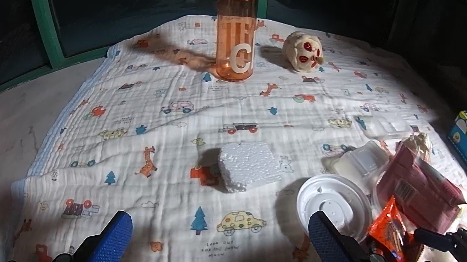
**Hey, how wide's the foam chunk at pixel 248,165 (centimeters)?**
6.6 centimeters

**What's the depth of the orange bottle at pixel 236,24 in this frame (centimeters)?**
32.2 centimeters

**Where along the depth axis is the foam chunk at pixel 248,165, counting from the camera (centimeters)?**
24.1 centimeters

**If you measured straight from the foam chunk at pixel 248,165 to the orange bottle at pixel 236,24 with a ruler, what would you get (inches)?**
9.4 inches

